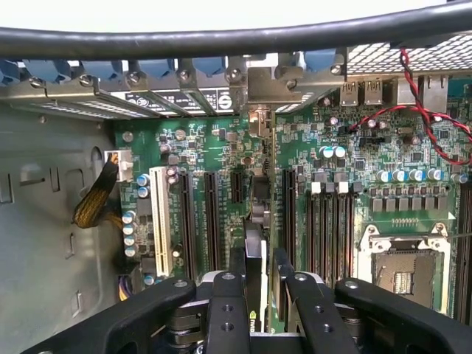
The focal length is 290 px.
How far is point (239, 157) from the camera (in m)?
0.230
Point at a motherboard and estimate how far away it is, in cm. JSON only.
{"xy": [361, 203], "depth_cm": 23.3}
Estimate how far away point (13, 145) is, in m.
0.135
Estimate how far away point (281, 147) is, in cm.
22.9
